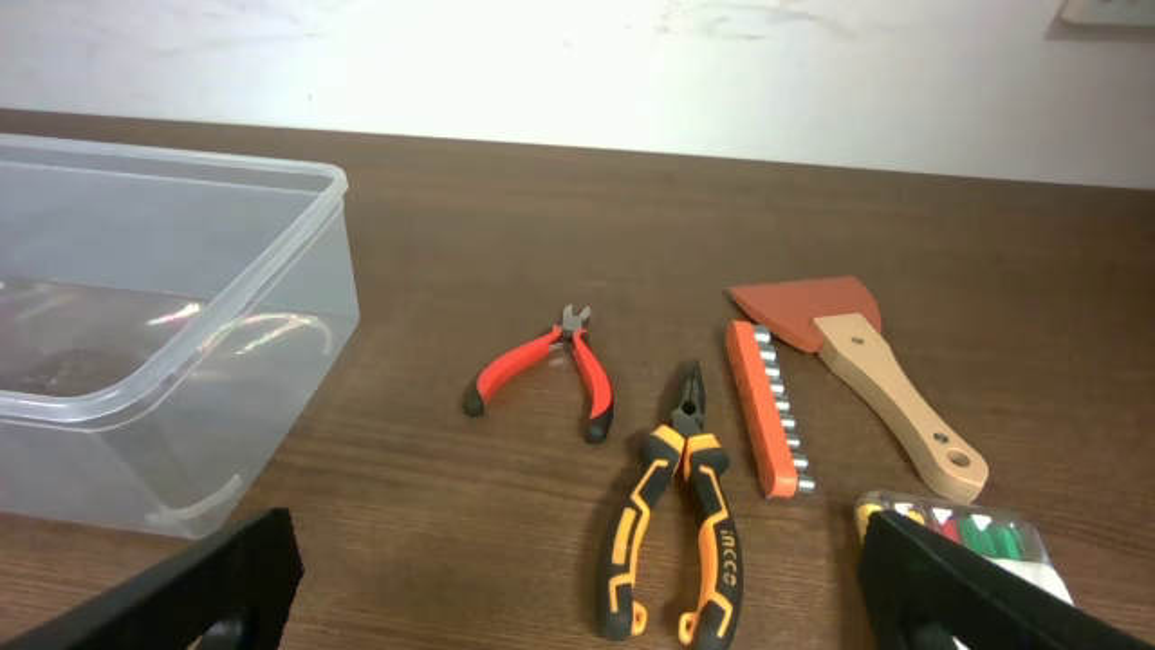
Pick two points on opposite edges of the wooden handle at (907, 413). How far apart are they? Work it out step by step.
Real size ~ 12.9 cm
Edges: (825, 316), (976, 495)
Apparent size = sqrt((976 - 825)**2 + (495 - 316)**2) = 234 px
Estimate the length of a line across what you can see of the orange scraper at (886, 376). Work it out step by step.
Real size ~ 17.0 cm
Edges: (787, 282), (988, 473)
Apparent size = sqrt((988 - 787)**2 + (473 - 282)**2) = 277 px
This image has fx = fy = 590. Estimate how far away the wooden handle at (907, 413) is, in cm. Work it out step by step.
Depth = focal length * real size / apparent size = 590 * 12.9 / 234 = 32.5 cm
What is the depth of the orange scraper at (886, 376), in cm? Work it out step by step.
Depth = focal length * real size / apparent size = 590 * 17.0 / 277 = 36.2 cm
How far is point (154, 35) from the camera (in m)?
0.586
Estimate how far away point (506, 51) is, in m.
0.561
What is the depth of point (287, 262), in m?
0.262
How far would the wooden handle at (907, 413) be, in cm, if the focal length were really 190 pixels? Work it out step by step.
Depth = focal length * real size / apparent size = 190 * 12.9 / 234 = 10.5 cm
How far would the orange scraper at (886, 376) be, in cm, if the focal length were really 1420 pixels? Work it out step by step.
Depth = focal length * real size / apparent size = 1420 * 17.0 / 277 = 87.1 cm
